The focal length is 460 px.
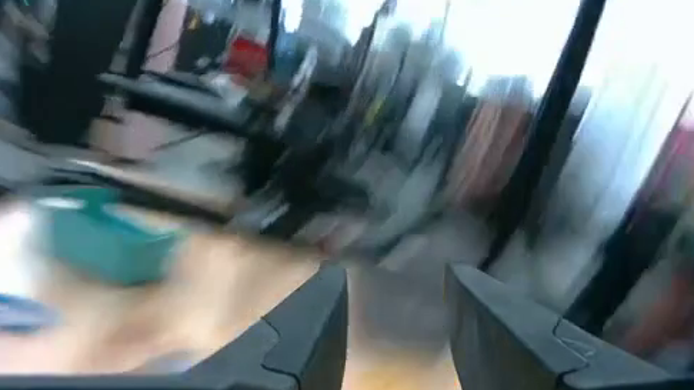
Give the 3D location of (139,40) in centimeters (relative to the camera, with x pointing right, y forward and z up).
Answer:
(-49.6, 111.0, 36.8)

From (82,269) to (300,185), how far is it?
348mm

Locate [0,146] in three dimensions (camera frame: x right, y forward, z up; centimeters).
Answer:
(-246.3, 330.6, 34.4)

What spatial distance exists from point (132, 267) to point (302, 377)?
1.609 ft

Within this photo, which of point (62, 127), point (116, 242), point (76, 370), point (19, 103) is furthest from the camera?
point (19, 103)

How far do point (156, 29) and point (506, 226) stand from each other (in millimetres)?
934

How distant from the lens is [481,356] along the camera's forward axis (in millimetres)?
81

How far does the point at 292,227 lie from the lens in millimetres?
770

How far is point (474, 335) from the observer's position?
0.276 feet

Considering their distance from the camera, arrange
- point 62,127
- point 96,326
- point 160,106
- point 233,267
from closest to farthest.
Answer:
point 96,326
point 233,267
point 160,106
point 62,127

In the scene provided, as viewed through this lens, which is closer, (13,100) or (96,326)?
(96,326)

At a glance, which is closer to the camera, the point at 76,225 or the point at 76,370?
the point at 76,370

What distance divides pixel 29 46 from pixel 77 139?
0.895 meters

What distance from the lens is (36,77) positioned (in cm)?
329.2

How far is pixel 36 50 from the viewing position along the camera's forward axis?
139.74 inches

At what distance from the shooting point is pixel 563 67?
0.726 metres

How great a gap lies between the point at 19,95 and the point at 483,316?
174.37 inches

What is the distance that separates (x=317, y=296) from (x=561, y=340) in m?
0.041

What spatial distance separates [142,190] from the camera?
2.502 feet

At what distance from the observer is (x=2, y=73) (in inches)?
143.43

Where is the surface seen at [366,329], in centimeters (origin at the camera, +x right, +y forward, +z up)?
(2.3, 53.8, -15.7)

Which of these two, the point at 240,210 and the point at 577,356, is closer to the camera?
the point at 577,356

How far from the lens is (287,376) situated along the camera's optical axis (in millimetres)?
57
